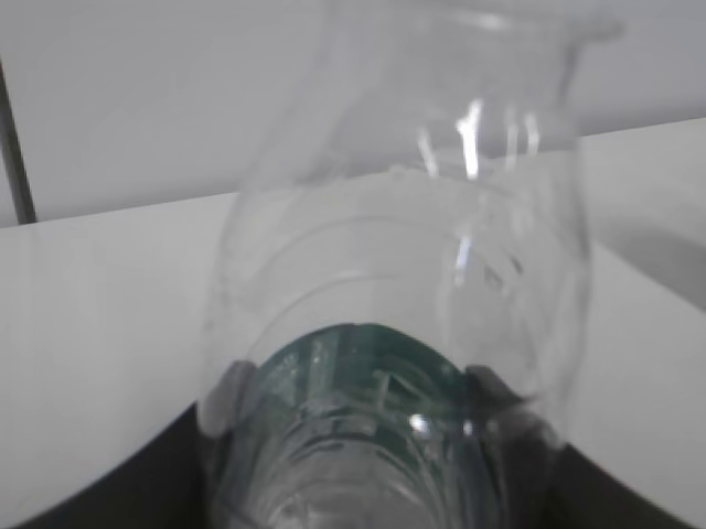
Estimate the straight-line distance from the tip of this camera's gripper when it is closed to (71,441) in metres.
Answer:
0.12

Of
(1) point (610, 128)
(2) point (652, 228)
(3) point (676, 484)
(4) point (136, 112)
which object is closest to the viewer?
(3) point (676, 484)

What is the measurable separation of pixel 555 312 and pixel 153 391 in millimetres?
189

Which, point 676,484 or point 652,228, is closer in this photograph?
point 676,484

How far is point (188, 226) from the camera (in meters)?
0.30

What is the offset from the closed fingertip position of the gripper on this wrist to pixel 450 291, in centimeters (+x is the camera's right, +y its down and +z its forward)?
(4.7, -0.9, 15.5)

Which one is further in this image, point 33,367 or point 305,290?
point 305,290

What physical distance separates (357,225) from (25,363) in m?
0.18

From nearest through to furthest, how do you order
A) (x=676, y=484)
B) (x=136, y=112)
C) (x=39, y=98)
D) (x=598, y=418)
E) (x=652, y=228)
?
1. (x=676, y=484)
2. (x=598, y=418)
3. (x=39, y=98)
4. (x=136, y=112)
5. (x=652, y=228)

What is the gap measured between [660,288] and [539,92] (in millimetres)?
213

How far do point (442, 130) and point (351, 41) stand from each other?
0.11m

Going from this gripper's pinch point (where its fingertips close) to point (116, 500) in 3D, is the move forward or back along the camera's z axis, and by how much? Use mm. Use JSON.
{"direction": "back", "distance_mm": 52}

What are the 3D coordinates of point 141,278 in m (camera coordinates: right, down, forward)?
(-0.100, 0.015, 0.258)

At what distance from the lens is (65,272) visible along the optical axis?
255mm

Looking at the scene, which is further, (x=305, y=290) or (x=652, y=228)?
(x=652, y=228)

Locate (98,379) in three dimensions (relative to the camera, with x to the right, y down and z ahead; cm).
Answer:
(-9.5, 5.0, 20.4)

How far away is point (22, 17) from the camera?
23.8 cm

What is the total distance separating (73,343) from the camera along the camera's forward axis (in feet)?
0.72

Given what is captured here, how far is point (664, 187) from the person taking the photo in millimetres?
420

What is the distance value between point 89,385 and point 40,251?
3.85 inches

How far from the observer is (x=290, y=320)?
0.800 ft

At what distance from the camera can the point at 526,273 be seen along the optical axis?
0.979 ft

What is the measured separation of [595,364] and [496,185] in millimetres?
178

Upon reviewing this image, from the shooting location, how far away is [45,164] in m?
0.28

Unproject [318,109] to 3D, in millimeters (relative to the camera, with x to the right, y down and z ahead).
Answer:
(-22, -87, 346)

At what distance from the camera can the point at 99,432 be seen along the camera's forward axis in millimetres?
185

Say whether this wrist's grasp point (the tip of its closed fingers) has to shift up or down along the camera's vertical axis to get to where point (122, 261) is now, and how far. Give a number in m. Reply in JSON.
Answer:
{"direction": "up", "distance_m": 0.024}
